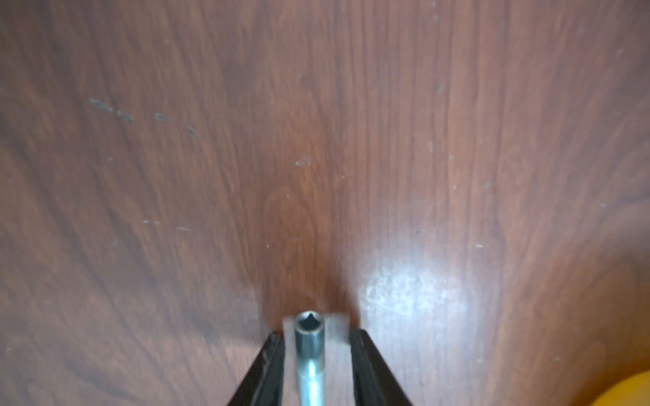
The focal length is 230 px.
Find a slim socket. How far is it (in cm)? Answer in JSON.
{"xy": [309, 337], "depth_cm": 9.0}
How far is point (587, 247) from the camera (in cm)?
9.3
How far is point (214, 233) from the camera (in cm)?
8.6
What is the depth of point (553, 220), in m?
0.09
